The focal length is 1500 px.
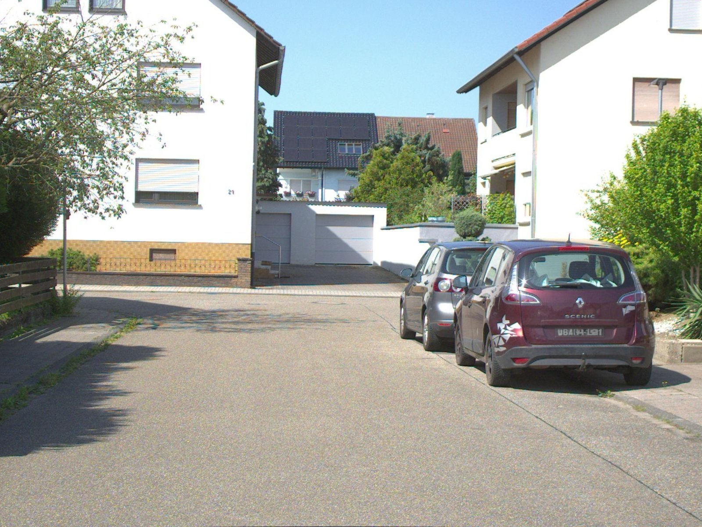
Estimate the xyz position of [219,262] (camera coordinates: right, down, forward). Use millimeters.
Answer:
(-3866, -28, 44119)

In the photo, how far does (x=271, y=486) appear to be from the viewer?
9.25 metres

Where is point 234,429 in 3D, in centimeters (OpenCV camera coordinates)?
(-93, 130, 1192)

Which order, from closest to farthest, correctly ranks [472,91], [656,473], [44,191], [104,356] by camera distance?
[656,473], [104,356], [44,191], [472,91]

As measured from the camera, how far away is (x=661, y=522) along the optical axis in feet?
28.2

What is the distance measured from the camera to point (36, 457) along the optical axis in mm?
10391

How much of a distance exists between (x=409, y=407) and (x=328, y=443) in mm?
2773

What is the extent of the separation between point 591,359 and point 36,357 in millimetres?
6871

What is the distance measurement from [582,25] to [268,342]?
25.5m

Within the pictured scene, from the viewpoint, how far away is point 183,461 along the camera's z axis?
10272 millimetres

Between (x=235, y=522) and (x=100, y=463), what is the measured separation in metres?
2.27

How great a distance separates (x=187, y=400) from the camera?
1417 cm

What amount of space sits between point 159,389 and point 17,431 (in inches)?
127

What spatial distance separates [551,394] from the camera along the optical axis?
51.6 ft

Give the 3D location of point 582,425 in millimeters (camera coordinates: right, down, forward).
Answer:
(2016, 1402, 13130)

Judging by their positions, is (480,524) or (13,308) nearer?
(480,524)

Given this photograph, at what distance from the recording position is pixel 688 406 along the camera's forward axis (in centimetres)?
1466

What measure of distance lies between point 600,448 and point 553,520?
3.44 metres

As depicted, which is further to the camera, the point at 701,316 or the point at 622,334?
the point at 701,316

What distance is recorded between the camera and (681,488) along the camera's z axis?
9.81 metres

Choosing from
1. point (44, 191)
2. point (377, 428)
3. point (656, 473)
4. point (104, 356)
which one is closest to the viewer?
point (656, 473)

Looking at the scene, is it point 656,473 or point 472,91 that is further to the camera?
point 472,91

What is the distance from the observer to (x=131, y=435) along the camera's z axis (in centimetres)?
1151
